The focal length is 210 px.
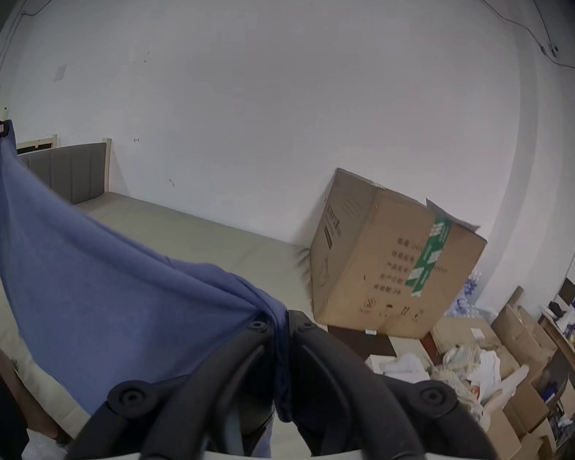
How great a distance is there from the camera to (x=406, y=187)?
3.624ft

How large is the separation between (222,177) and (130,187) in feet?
2.333

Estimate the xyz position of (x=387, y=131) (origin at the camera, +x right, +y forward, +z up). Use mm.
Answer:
(564, 994, 545)

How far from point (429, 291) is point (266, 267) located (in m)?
0.689

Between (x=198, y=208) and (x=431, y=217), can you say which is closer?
(x=431, y=217)

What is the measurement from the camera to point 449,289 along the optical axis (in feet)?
2.048

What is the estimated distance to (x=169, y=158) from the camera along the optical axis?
3.551ft

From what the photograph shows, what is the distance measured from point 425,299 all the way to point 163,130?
5.183 feet

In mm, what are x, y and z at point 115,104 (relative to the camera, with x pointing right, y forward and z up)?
(-1180, 924, 875)

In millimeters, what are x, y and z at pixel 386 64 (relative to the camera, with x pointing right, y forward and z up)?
(568, 839, 927)

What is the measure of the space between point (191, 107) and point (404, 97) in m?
1.226

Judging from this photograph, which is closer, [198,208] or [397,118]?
[397,118]

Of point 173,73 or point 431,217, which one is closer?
point 431,217

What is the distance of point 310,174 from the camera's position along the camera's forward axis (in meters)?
1.108

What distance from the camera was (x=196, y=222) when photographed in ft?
3.667

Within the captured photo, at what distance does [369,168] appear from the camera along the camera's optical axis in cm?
107.9

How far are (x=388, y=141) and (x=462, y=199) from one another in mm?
709

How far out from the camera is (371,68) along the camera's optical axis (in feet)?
2.819

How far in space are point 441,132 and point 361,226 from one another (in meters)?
1.009

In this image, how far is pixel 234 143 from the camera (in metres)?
1.055

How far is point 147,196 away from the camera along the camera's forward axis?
116.6cm
